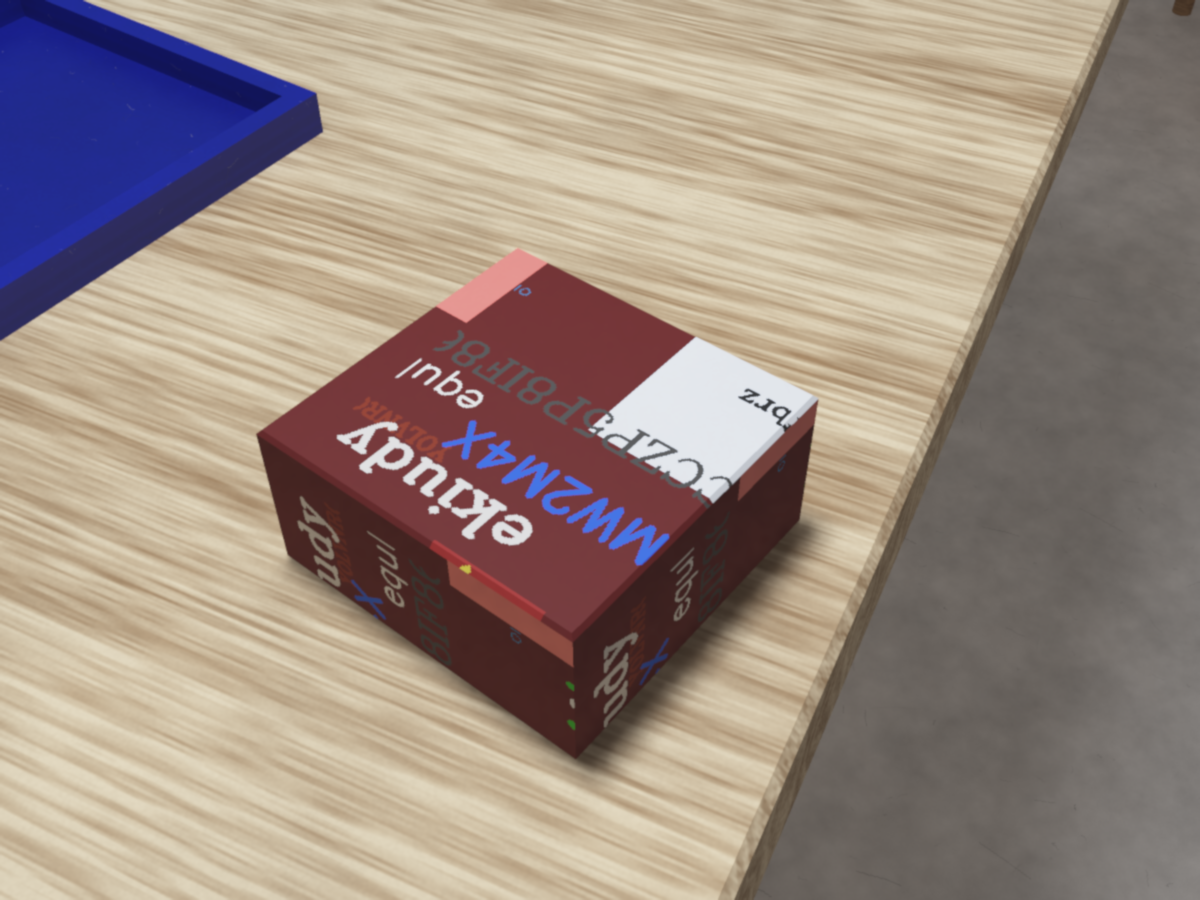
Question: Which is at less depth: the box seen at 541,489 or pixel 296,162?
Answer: the box seen at 541,489

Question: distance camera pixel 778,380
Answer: 229 mm

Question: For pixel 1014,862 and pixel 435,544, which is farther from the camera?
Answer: pixel 1014,862

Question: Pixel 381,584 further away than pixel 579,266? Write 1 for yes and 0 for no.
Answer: 0

